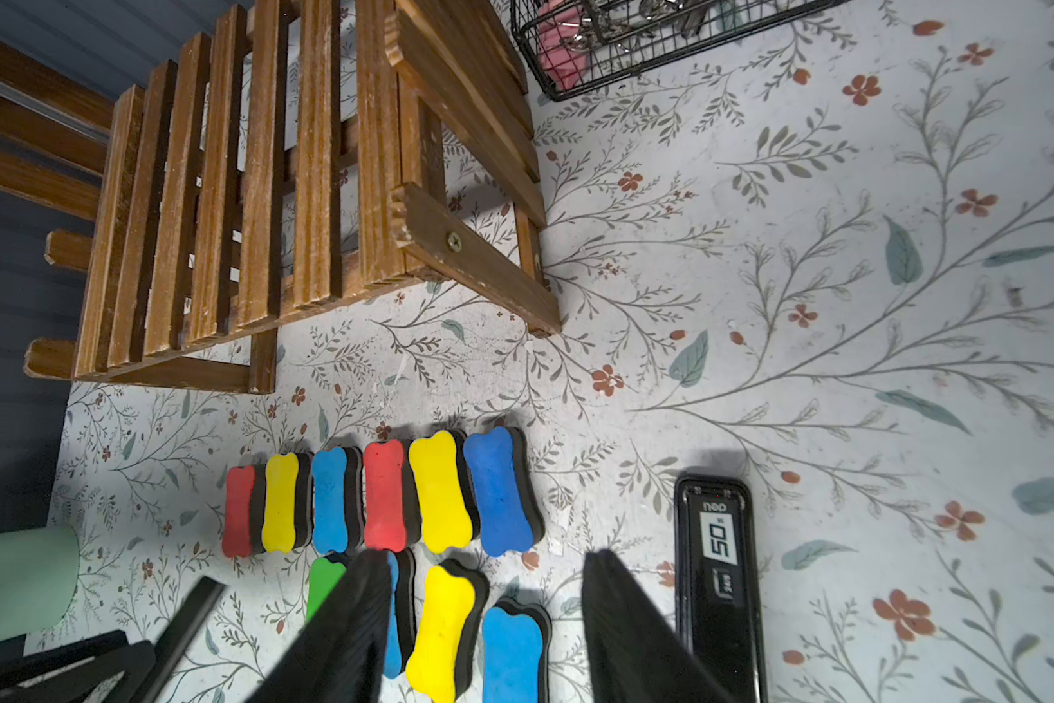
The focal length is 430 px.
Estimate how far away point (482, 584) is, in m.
0.283
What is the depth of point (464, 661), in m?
0.275
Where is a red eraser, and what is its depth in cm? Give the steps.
Position in the image: (390, 532)
Endpoints: (366, 496), (416, 496)
Size in pixels = 416 - 366 = 50 px
Actual size ~ 3.8 cm
Depth = focal length * actual size / size in pixels = 430 * 3.8 / 50 = 32.7 cm
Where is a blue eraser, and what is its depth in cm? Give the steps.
Position in the image: (493, 451)
Endpoints: (474, 497), (530, 485)
Size in pixels = sqrt((530 - 474)**2 + (497 - 485)**2) = 57 px
Actual size ~ 3.7 cm
Depth = focal length * actual size / size in pixels = 430 * 3.7 / 57 = 27.9 cm
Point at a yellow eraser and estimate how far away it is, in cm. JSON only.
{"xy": [438, 470], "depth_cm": 30.0}
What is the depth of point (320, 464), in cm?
35.0
